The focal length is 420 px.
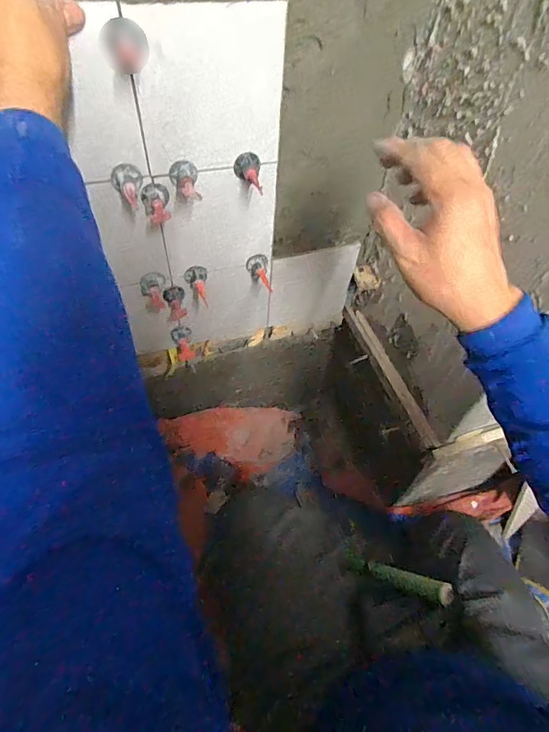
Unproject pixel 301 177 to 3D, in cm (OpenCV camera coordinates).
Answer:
(3.6, -25.0, 55.4)

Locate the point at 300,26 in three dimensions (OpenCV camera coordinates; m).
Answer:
(0.026, -0.344, 0.424)

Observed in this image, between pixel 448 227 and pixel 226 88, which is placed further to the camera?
pixel 226 88

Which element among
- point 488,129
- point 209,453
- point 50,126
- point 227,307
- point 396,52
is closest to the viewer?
point 50,126

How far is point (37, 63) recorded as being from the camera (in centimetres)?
27.7

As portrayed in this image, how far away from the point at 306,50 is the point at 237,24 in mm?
89

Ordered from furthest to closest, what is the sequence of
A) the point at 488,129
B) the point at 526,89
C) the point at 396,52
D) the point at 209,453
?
the point at 209,453 → the point at 396,52 → the point at 488,129 → the point at 526,89

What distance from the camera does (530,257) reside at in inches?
16.29

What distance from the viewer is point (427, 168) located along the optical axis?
0.300 meters

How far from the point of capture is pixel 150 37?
0.373 m

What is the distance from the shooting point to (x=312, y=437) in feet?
3.167

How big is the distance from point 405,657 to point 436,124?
0.702 meters

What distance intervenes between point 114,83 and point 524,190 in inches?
15.86

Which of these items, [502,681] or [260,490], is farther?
[260,490]

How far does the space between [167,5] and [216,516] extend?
830 millimetres

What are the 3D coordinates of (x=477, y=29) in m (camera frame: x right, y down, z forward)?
(0.201, -0.331, 0.412)

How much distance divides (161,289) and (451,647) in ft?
2.080

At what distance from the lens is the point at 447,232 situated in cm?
29.5

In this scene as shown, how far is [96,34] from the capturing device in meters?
0.358

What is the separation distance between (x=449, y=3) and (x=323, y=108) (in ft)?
0.511

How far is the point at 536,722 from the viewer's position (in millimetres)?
492

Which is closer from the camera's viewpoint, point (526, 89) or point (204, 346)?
point (526, 89)

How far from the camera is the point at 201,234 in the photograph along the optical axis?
22.15 inches
